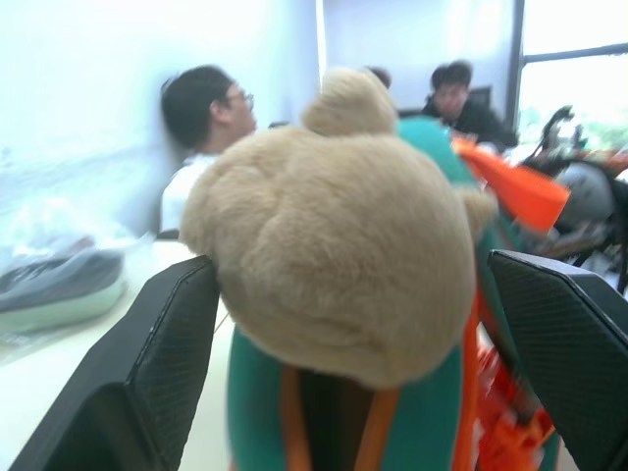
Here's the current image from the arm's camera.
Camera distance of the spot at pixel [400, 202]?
~9 cm
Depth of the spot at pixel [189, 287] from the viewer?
~8 cm
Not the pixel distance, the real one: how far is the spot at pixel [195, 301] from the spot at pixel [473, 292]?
~7 cm
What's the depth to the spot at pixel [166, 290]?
~8 cm
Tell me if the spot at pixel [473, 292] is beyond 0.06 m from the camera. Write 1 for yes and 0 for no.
1
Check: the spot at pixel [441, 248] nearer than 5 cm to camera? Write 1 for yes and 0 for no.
0
